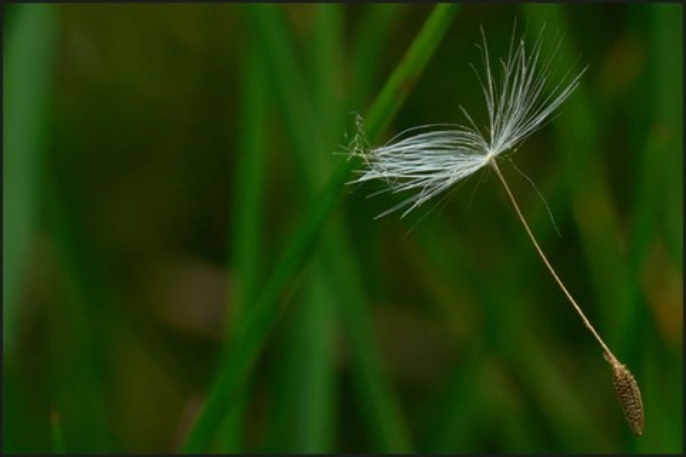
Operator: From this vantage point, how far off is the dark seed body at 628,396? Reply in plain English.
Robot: The dark seed body at 628,396 is at a depth of 7.4 centimeters.
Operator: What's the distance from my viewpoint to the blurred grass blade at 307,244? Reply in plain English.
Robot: The camera's distance to the blurred grass blade at 307,244 comes out to 8.1 centimeters.
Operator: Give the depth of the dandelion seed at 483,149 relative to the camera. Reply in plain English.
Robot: The estimated depth of the dandelion seed at 483,149 from the camera is 8.2 centimeters.
